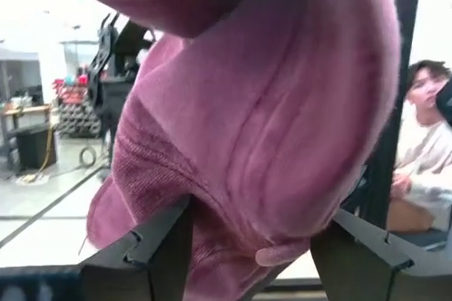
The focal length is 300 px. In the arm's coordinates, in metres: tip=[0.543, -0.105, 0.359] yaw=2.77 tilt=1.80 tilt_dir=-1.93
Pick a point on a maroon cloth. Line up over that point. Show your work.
Maroon cloth: pixel (260, 127)
Spot straight below the gripper: (249, 266)
Offset right in the picture ≈ -0.001 m
Offset up in the picture ≈ -0.021 m (as if seen from straight overhead; perspective puts the point's pixel above the landing spot)
Picture right, in the arm's axes = (cos(yaw), sin(yaw)) = (cos(2.77), sin(2.77)) = (-0.932, 0.363)
Picture up, in the arm's axes = (-sin(yaw), cos(yaw)) = (-0.363, -0.932)
Move = offset right × picture right + offset up × picture up = -0.001 × (-0.932, 0.363) + (-0.021) × (-0.363, -0.932) = (0.009, 0.019) m
New position = tip + move = (0.543, -0.105) + (0.009, 0.019) = (0.552, -0.086) m
Distance to move = √(0.009² + 0.019²) = 0.021 m
Already lined up (within 0.02 m)? 0.021 ≥ 0.02, so no
